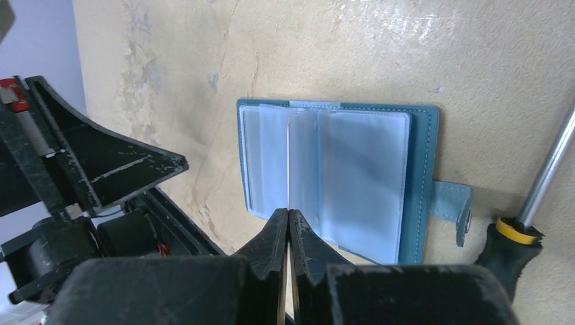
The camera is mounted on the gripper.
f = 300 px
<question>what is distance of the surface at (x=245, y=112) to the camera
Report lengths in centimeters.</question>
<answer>23.2</answer>
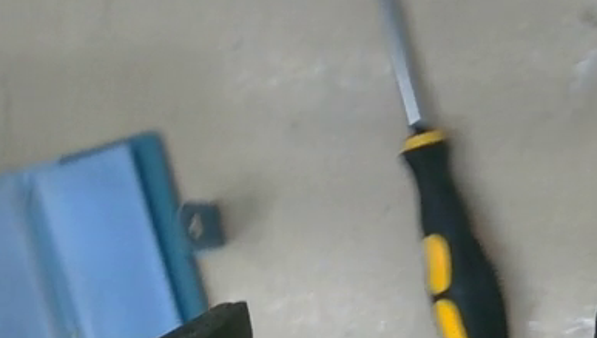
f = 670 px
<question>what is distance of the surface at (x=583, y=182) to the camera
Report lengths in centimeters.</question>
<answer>26.1</answer>
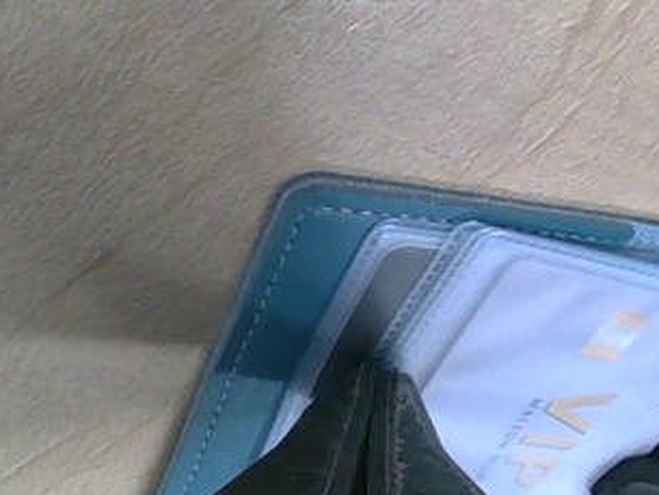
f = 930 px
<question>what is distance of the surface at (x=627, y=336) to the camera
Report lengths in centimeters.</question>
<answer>15.7</answer>
